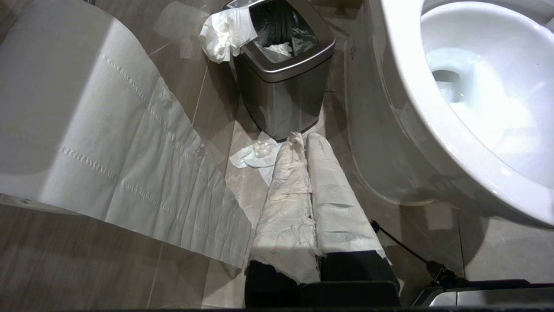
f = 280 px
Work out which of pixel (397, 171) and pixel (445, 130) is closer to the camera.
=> pixel (445, 130)
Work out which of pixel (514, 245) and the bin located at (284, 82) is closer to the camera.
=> bin located at (284, 82)
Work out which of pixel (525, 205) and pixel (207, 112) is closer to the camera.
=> pixel (525, 205)
